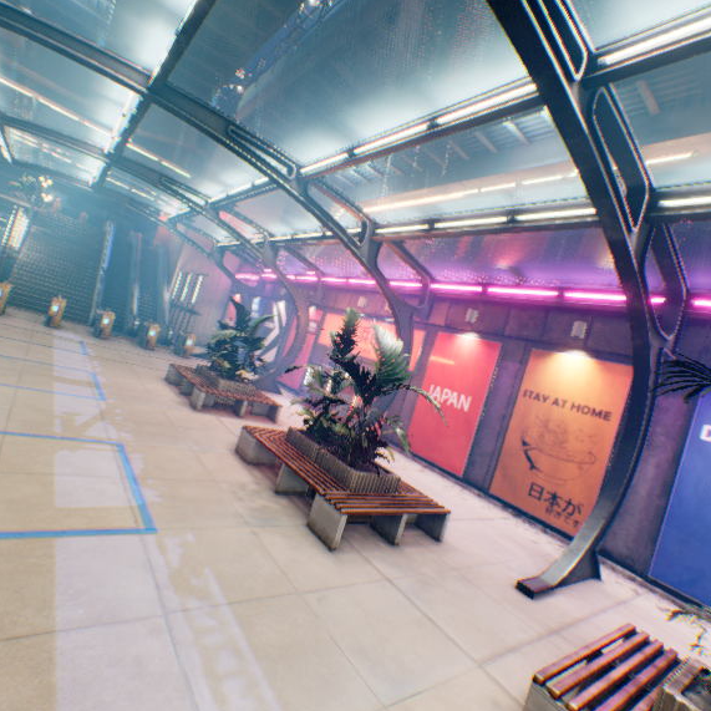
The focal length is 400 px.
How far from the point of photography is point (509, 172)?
19616 millimetres

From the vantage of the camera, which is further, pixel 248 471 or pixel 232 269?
pixel 232 269

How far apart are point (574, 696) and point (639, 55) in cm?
639

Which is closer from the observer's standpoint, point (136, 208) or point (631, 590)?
point (631, 590)

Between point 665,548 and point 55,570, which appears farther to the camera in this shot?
point 665,548

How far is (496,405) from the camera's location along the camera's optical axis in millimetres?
12126

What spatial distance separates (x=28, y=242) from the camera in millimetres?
24487

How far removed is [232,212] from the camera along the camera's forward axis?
16347mm

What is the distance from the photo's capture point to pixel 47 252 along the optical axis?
24.9 m

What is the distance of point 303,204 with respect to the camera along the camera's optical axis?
34.8ft

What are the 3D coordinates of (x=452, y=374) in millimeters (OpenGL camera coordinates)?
(3272, -606, -13446)

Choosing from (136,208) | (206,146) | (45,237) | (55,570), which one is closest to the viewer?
(55,570)

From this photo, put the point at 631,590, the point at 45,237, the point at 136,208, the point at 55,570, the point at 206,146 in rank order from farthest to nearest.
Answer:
the point at 206,146, the point at 45,237, the point at 136,208, the point at 631,590, the point at 55,570

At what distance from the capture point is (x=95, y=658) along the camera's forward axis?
3.12 meters

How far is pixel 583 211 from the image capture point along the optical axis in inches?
285

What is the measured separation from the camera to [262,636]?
152 inches

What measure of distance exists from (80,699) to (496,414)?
1113cm

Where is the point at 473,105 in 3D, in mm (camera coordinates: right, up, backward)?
(1824, 3869, -6052)

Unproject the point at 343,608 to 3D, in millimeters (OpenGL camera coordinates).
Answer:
(-143, -2905, -4668)

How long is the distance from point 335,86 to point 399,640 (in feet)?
75.3

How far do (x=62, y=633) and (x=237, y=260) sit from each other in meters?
30.7

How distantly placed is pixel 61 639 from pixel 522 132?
22571mm

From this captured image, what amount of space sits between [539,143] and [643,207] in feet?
49.7
